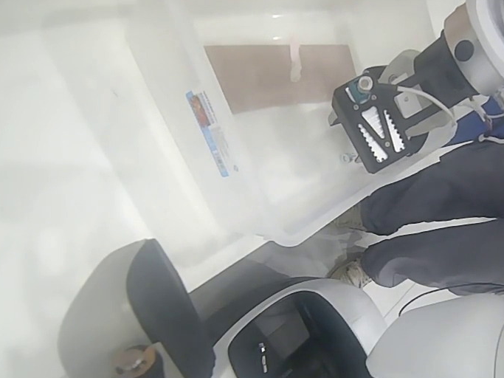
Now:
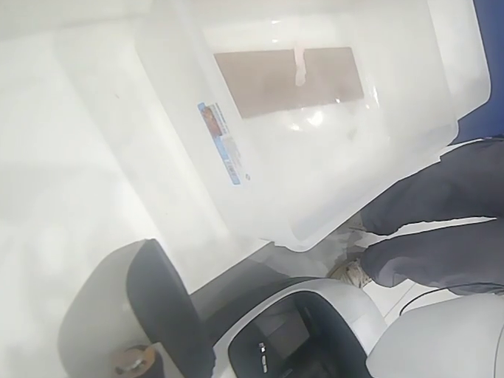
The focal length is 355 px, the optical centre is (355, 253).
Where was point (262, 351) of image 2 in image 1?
[262, 351]
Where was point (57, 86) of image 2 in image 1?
[55, 85]
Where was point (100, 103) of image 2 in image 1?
[99, 102]
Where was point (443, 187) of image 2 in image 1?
[442, 187]
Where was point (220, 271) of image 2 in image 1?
[219, 271]
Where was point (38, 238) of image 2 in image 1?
[36, 238]
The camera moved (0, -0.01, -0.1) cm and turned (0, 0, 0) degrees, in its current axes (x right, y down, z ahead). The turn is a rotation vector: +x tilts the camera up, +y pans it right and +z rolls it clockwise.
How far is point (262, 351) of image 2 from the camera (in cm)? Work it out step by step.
In image 1: (262, 351)
Lens distortion: small
Corrected for the turn = (262, 351) rotated by (0, 0, 0) degrees = (262, 351)
Parallax in x = 262 - 262 = 0 px, too small to triangulate
Depth by eye ≈ 79.6 cm
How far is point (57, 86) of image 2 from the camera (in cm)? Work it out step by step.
In image 1: (55, 85)
Lens distortion: too large to triangulate
Depth by eye ≈ 22.6 cm
